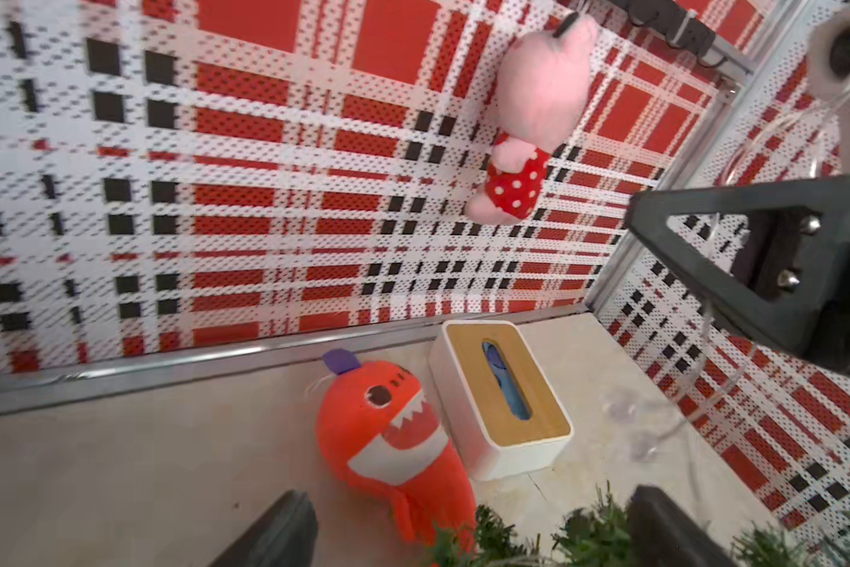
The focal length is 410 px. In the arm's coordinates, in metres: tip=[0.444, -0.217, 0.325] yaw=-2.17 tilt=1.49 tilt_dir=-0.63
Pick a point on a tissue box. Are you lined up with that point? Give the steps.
Tissue box: at (498, 397)
Where the gripper would land if lowered vertically: below the image
Error right in the image ≈ 0.125 m
Error up in the image ≈ 0.283 m
Image right, in the arm's axes = (cos(yaw), sin(yaw)) = (cos(-2.17), sin(-2.17)) = (-0.564, -0.826)
Image up, in the arm's axes = (-sin(yaw), cos(yaw)) = (0.826, -0.564)
Move = error right × image right + error up × image up = 0.125 × (-0.564, -0.826) + 0.283 × (0.826, -0.564) = (0.163, -0.263) m
Goal = tip + move = (0.444, -0.217) + (0.163, -0.263) = (0.607, -0.480) m
Distance to move = √(0.163² + (-0.263)²) = 0.309 m
Lined up (within 0.02 m)? 0.309 ≥ 0.02, so no
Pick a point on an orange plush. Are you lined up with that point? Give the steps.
Orange plush: at (391, 441)
Where the gripper would land if lowered vertically: below the image
Error right in the image ≈ 0.008 m
Error up in the image ≈ 0.176 m
Image right, in the arm's axes = (cos(yaw), sin(yaw)) = (cos(-2.17), sin(-2.17)) = (-0.564, -0.826)
Image up, in the arm's axes = (-sin(yaw), cos(yaw)) = (0.826, -0.564)
Move = error right × image right + error up × image up = 0.008 × (-0.564, -0.826) + 0.176 × (0.826, -0.564) = (0.141, -0.106) m
Goal = tip + move = (0.444, -0.217) + (0.141, -0.106) = (0.585, -0.323) m
Distance to move = √(0.141² + (-0.106)²) = 0.176 m
Lined up (within 0.02 m)? 0.176 ≥ 0.02, so no
